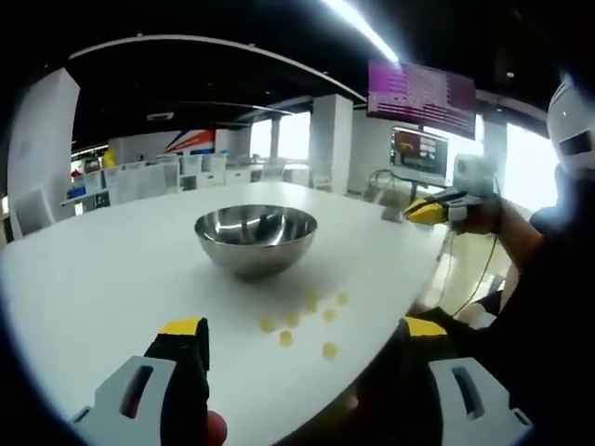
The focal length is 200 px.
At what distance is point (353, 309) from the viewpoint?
24.6 centimetres

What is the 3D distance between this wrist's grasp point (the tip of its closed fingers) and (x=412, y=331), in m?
0.07

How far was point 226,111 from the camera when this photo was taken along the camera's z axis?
5186 mm

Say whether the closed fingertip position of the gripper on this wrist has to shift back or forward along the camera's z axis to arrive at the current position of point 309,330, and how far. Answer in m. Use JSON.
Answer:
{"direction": "forward", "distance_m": 0.087}

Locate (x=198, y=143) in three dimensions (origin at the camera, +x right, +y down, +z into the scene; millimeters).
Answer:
(-3889, -3094, 6128)

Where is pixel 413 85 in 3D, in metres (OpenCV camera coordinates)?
(0.540, -0.690, 0.667)

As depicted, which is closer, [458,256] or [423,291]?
[423,291]

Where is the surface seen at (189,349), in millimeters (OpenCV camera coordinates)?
(-50, 54, 63)

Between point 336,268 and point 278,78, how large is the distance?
4464 mm

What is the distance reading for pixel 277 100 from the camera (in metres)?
4.71

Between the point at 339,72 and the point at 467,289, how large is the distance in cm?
406.1

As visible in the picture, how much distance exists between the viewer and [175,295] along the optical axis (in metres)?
0.23

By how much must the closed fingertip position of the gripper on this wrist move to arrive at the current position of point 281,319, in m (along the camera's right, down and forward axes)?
(-0.025, 0.065, 0.101)

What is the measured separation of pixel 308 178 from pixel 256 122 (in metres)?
3.90

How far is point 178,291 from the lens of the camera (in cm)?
24.5

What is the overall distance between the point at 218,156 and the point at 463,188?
8.537ft

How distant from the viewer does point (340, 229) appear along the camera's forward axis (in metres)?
0.54

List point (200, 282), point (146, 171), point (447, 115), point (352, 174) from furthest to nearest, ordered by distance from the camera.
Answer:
point (352, 174), point (146, 171), point (447, 115), point (200, 282)

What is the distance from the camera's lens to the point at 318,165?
476.5cm

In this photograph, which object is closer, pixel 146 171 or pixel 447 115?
pixel 447 115

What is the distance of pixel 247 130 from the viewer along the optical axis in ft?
19.89

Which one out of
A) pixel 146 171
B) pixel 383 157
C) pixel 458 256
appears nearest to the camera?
pixel 146 171

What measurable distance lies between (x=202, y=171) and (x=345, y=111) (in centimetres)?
386.0

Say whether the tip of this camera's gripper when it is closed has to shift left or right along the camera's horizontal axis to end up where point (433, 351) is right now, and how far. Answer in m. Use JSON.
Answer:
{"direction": "right", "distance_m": 0.062}

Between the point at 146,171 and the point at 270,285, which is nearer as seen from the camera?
the point at 270,285

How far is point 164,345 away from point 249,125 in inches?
279.09

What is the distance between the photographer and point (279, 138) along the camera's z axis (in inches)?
224.20
